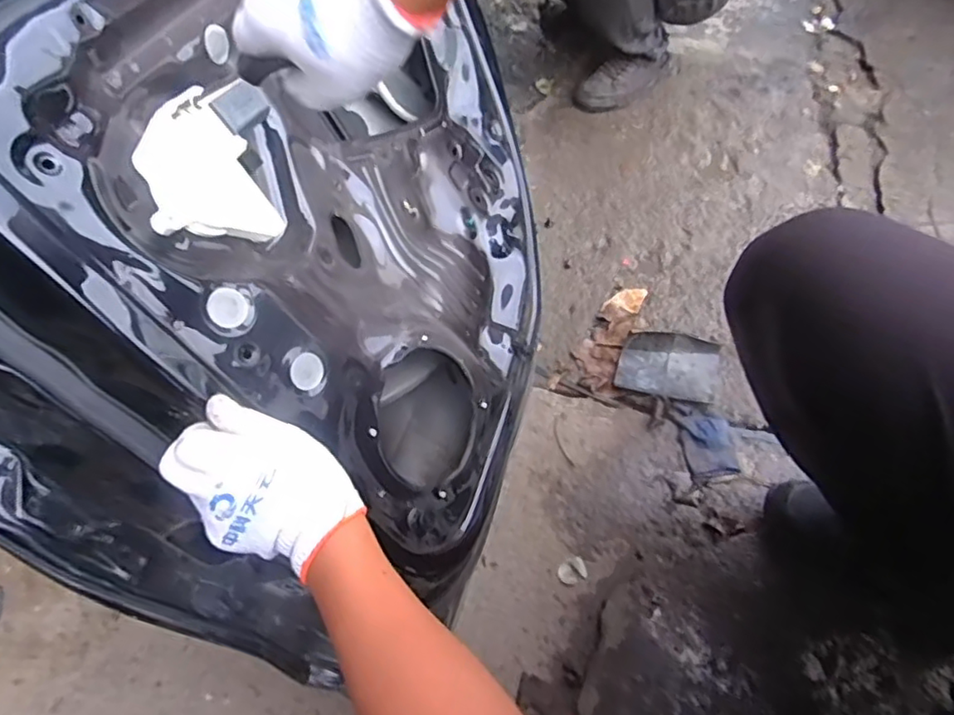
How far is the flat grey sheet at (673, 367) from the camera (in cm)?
92.1
